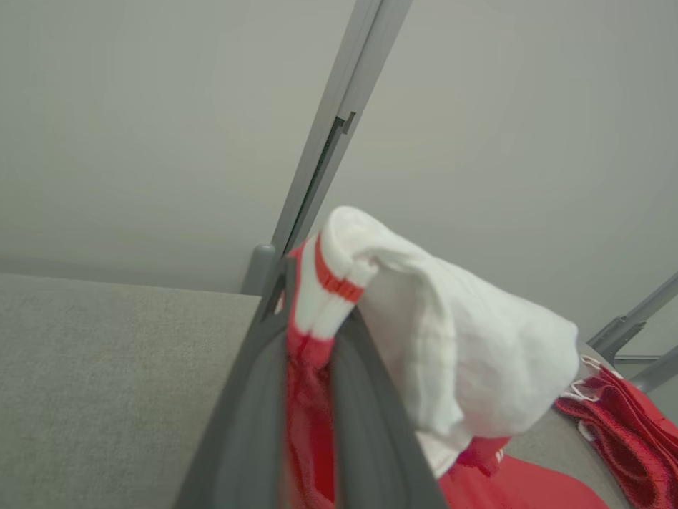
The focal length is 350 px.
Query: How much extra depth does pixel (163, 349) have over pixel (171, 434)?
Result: Estimated 5.7 centimeters.
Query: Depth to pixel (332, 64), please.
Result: Around 44.1 centimeters.
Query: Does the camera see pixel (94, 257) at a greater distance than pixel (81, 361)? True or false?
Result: True
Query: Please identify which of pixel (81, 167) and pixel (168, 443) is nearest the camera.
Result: I'd say pixel (168, 443).
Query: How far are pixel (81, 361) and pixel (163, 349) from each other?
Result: Roughly 6.0 centimeters in a straight line.
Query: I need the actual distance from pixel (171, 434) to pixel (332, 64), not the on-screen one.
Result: Close to 43.6 centimeters.
